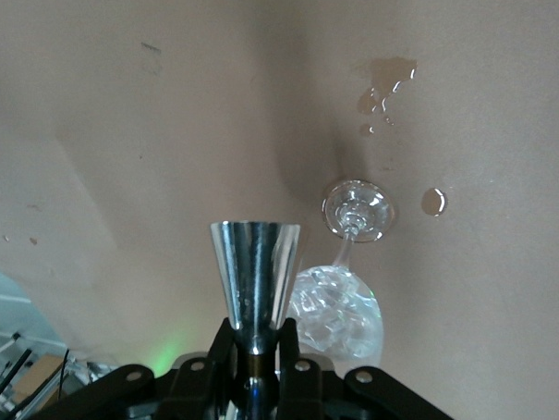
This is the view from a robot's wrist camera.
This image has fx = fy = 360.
Work out which of the metal jigger at (253, 277) and the surface at (392, 220) is closer to the camera.

The metal jigger at (253, 277) is in front.

Please compare the surface at (443, 15) and the surface at (176, 138) and say which is nearer to the camera.

The surface at (443, 15) is nearer.

So how far away from us is the surface at (425, 282) in this picture in millimeters? No need to be exact.

Roughly 360 millimeters from the viewpoint.

What distance is the surface at (546, 40) from the camera at in millimeters? No need to be exact.

About 226 millimeters from the camera.

Would the surface at (261, 376) be more than 56 millimeters from the camera in this shot? (Y/N)

Y

how far is the surface at (425, 282) from the metal jigger at (253, 277) in real life
(Unit: millimeters) No need to be exact.

Close to 285 millimeters.

In this image, is the surface at (86, 90) over 300 millimeters away from the camera? (Y/N)

Y

